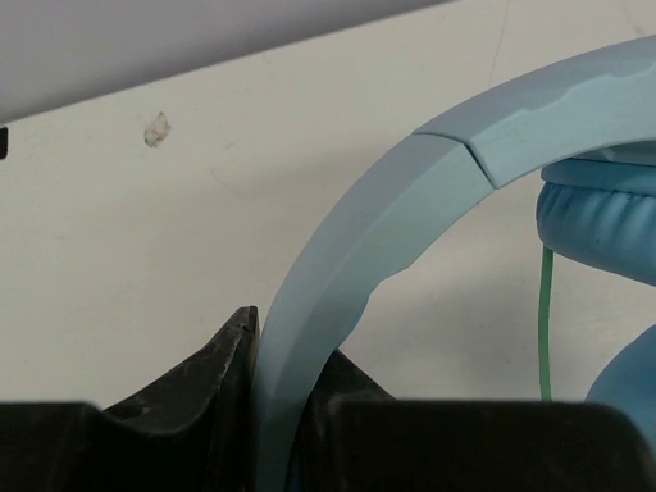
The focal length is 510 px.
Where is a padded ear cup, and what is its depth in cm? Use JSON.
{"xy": [628, 219], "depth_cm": 9.5}
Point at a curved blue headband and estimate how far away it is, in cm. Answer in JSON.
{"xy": [647, 89], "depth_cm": 7.6}
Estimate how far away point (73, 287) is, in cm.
41.5
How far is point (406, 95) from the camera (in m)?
0.39
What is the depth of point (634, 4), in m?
0.36
